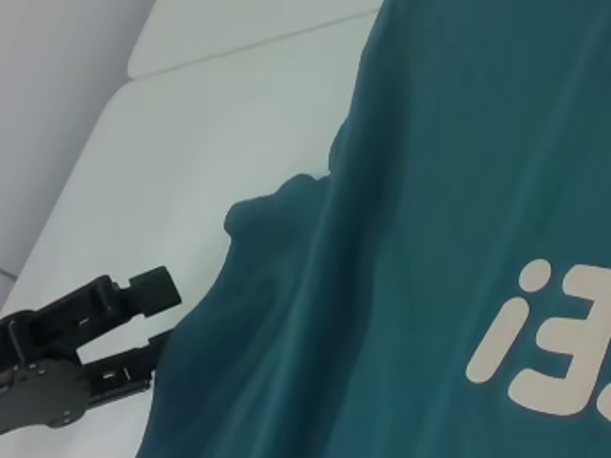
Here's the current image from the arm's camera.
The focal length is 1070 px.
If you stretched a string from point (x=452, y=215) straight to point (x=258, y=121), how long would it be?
21.4 cm

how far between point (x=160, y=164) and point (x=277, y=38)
It comes to 11.9 cm.

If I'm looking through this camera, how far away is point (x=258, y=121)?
63.6 cm, roughly.

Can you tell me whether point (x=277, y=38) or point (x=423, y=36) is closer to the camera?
point (x=423, y=36)

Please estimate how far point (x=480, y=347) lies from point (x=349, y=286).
About 9.2 cm.

